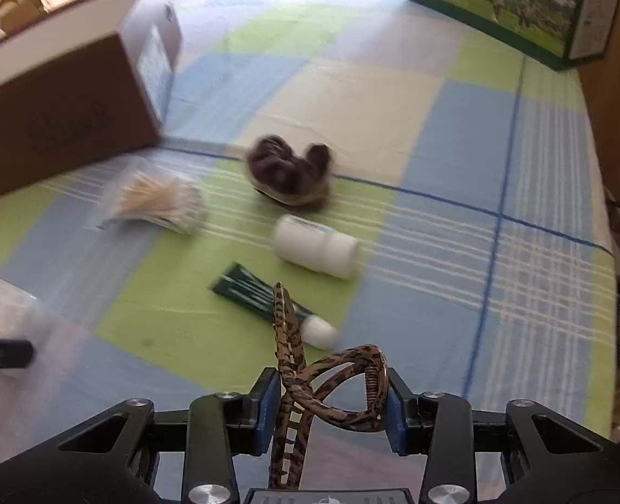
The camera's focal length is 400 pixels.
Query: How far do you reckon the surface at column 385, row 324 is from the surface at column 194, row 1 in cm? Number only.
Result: 68.2
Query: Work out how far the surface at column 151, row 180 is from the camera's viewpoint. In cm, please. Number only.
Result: 29.2
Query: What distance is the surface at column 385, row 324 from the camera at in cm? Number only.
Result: 22.4
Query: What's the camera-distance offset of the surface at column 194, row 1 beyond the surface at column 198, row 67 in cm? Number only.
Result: 17.9
